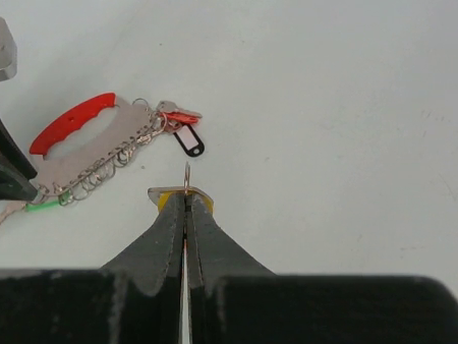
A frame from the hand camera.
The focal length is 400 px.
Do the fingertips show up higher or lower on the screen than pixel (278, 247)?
Higher.
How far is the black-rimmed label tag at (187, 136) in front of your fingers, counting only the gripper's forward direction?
213mm.
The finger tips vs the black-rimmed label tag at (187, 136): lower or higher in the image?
Lower.
